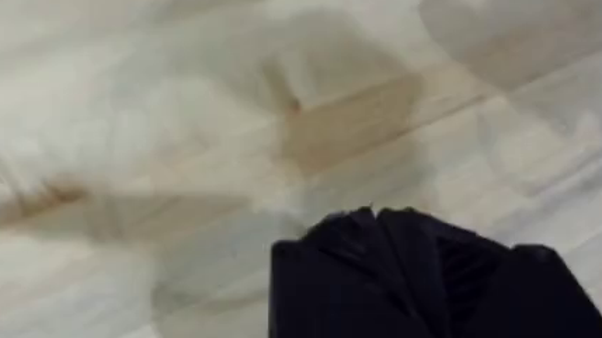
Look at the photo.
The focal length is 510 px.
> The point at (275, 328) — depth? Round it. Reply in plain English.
The point at (275, 328) is at a depth of 13cm.
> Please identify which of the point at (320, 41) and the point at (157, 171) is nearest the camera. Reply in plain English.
Measured from the camera, the closer of the point at (320, 41) and the point at (157, 171) is the point at (157, 171).
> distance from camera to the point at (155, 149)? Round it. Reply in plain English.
The distance from the camera to the point at (155, 149) is 34cm.
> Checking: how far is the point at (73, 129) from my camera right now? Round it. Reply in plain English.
The picture puts the point at (73, 129) at a depth of 32cm.
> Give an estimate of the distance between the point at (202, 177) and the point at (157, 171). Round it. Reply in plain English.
The estimated distance from the point at (157, 171) to the point at (202, 177) is 3cm.
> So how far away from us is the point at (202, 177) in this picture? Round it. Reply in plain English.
In camera coordinates, the point at (202, 177) has a depth of 35cm.
